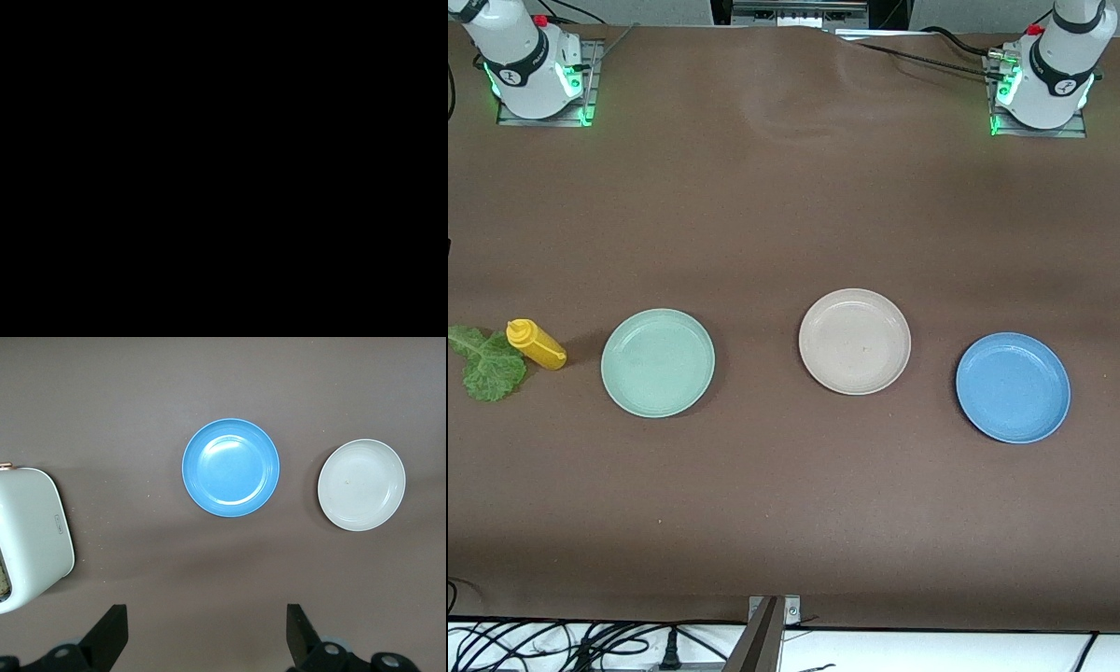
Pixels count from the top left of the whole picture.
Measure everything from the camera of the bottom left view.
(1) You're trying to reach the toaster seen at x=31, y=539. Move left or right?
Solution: Pretty sure it's left.
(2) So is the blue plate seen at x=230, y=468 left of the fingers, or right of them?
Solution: Right for the blue plate seen at x=230, y=468.
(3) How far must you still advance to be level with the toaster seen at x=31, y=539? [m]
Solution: 0.268 metres.
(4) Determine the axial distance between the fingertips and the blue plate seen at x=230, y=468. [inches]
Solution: That'd be 16.1 inches.
